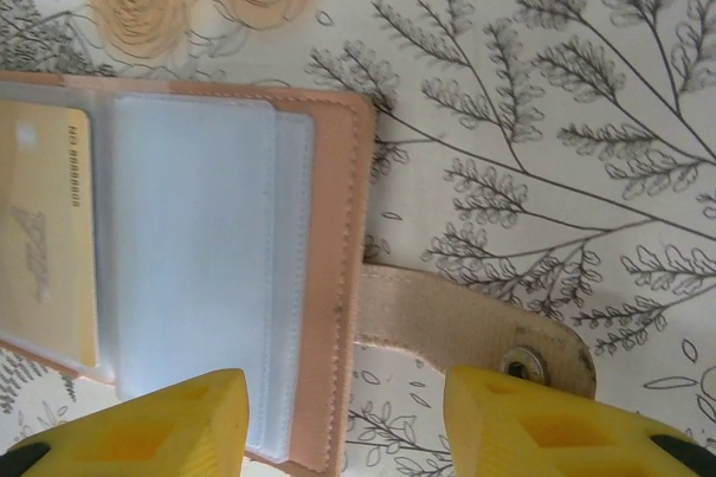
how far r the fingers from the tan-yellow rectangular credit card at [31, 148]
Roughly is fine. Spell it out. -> thirteen centimetres
